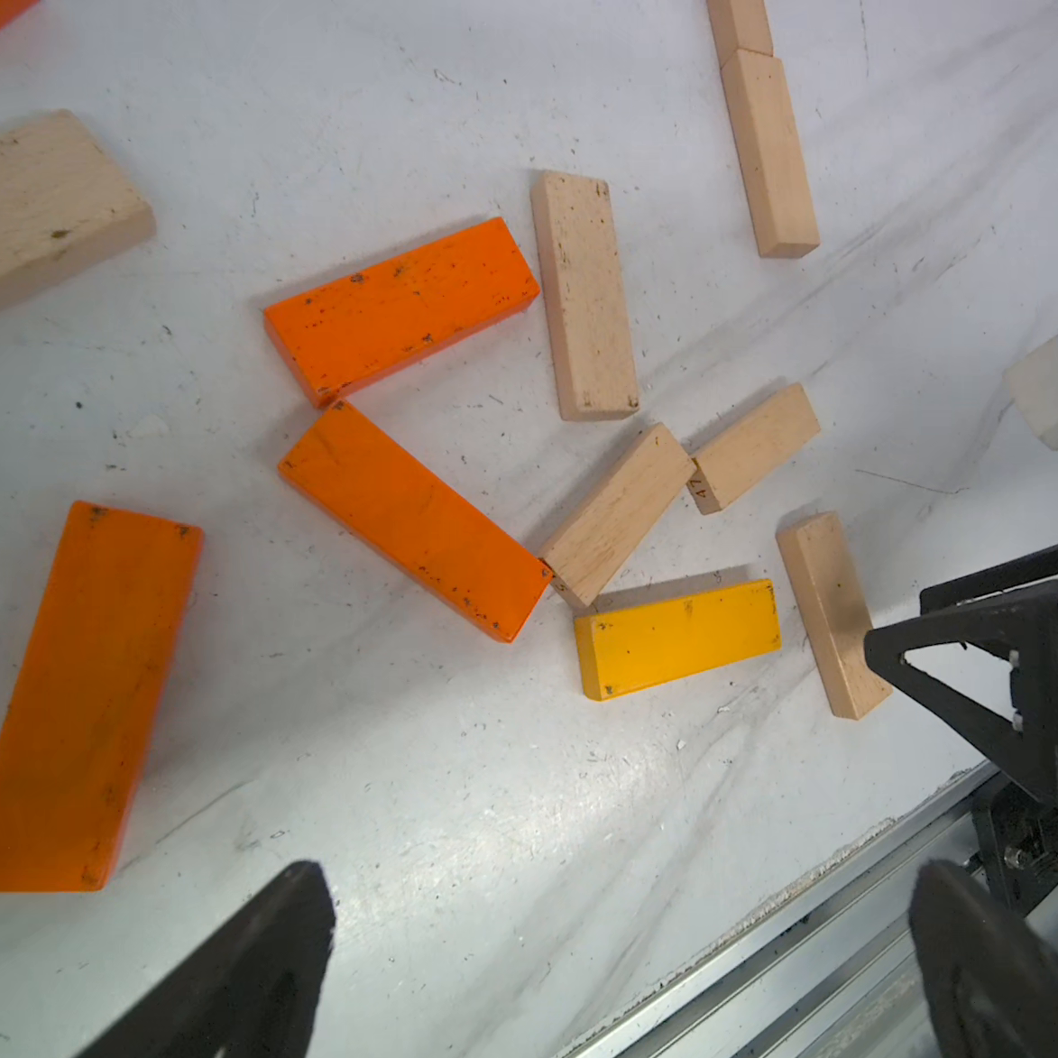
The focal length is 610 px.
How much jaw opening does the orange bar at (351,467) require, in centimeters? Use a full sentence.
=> Side to side, the width of the orange bar at (351,467) is about 2.9 centimeters.
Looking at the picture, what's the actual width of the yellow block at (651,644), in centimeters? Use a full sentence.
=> To fit around the yellow block at (651,644), the fingers should spread 2.8 centimeters.
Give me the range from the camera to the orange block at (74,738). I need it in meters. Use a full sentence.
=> The range from the camera to the orange block at (74,738) is 0.152 meters.
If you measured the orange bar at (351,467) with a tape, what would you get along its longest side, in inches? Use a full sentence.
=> The estimate for the length of the orange bar at (351,467) is 3.5 inches.
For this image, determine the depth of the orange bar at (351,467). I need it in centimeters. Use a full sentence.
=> The z-distance from the camera to the orange bar at (351,467) is 18.8 centimeters.
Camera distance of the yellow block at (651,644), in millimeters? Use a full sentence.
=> From the lens, the yellow block at (651,644) is about 233 millimeters away.
